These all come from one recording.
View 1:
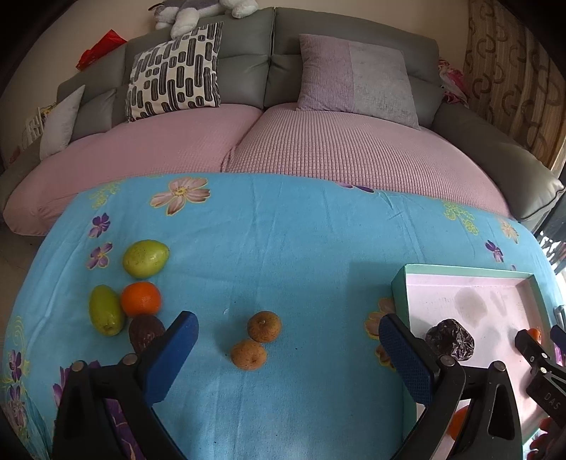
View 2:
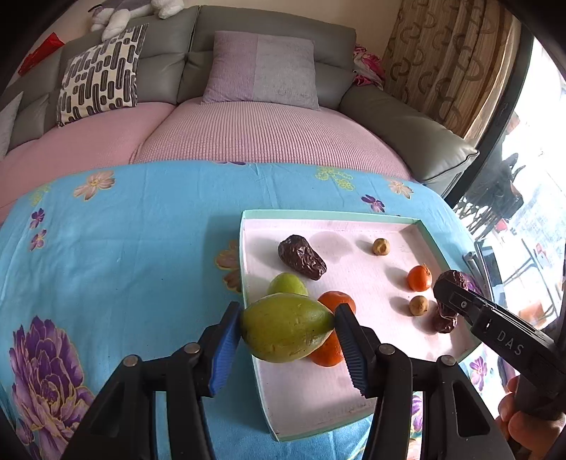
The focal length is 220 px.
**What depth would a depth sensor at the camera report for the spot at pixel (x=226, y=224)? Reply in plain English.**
Depth: 26.3 centimetres.

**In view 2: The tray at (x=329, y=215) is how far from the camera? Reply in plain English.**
About 27.7 centimetres.

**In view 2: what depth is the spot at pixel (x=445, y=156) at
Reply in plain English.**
49.6 centimetres, roughly.

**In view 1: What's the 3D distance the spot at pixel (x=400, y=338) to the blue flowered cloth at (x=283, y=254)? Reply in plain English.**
~15.0 centimetres

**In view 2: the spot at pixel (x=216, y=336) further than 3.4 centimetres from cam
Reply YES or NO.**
YES

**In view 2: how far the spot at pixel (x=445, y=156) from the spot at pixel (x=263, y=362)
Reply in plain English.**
Straight line: 72.1 centimetres.

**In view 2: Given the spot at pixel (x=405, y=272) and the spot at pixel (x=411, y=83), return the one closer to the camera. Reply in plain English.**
The spot at pixel (x=405, y=272) sits closer.

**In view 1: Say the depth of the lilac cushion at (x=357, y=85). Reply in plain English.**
Somewhere near 49.0 centimetres.

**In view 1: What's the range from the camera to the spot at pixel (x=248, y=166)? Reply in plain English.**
I'd estimate 36.8 centimetres.

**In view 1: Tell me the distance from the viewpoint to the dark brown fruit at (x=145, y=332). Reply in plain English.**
About 13.3 centimetres from the camera.

